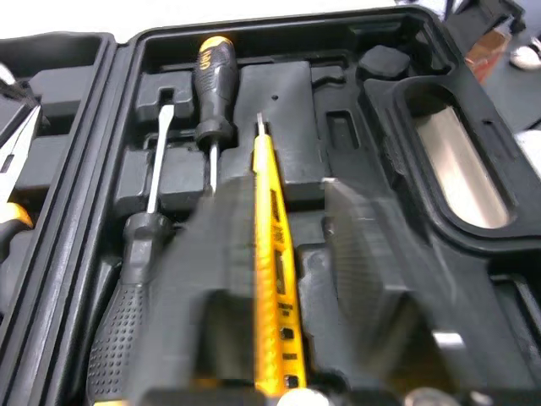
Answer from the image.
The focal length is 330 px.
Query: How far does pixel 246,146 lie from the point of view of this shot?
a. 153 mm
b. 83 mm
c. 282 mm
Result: a
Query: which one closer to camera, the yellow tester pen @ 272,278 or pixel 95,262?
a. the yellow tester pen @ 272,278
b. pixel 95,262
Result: a
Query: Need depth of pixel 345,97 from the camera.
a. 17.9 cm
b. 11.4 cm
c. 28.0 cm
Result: a
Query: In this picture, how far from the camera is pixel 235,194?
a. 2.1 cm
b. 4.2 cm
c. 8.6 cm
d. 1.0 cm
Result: c
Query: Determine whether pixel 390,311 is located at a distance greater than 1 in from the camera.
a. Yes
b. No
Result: a
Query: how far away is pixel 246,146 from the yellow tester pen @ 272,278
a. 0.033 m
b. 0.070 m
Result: b
